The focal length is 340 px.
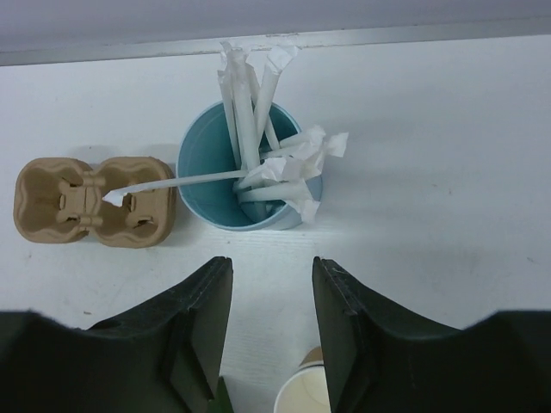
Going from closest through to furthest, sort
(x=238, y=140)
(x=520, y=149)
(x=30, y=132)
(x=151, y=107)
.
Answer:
(x=238, y=140)
(x=520, y=149)
(x=151, y=107)
(x=30, y=132)

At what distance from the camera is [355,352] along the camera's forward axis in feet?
0.250

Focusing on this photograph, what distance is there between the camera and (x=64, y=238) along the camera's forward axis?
0.399m

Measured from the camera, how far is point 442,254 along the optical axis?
365mm

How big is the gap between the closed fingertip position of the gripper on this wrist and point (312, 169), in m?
0.059

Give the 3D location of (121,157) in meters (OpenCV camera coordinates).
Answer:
(-0.175, -0.055, 0.389)

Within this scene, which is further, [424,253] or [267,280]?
[267,280]

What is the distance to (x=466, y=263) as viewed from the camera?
35.9 cm

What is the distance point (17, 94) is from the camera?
1.650 ft

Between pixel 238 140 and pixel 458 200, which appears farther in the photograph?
pixel 458 200

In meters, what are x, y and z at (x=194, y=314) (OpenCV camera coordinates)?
(-0.020, 0.027, 0.083)

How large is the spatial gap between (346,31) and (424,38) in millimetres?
90

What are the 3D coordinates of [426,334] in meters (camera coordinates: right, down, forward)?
(0.029, 0.024, 0.063)

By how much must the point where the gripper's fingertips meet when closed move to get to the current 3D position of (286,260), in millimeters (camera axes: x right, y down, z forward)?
(18, 46, 251)

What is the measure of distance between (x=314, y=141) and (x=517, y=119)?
0.979 feet

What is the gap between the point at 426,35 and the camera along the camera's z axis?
1.277ft

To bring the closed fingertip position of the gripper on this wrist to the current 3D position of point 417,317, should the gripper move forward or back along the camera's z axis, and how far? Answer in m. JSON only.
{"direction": "back", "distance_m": 0.071}

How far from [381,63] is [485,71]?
111 mm

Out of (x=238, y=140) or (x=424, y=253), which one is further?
(x=424, y=253)

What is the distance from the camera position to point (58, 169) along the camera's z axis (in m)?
0.410

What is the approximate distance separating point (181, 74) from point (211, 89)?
50 mm

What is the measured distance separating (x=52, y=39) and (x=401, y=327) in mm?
601

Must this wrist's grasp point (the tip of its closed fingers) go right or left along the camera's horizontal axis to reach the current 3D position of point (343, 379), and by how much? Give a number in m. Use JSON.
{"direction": "right", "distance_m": 0.021}

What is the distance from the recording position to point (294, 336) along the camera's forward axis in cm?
39.1

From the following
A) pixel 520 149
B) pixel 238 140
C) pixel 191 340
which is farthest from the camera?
pixel 520 149

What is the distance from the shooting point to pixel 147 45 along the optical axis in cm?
46.5

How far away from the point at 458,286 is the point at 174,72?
43.3 cm
